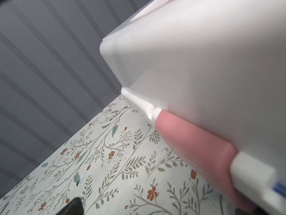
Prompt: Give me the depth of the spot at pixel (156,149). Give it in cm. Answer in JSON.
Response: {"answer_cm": 20.0}

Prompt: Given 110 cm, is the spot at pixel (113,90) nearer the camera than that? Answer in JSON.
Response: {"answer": true}

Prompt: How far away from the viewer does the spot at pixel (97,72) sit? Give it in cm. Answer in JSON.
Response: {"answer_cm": 44.8}

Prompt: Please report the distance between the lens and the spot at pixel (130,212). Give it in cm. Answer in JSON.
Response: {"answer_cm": 16.0}

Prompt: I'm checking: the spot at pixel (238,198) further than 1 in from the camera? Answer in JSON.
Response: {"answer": true}

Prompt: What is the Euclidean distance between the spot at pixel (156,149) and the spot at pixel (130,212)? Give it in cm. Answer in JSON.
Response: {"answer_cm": 7.1}

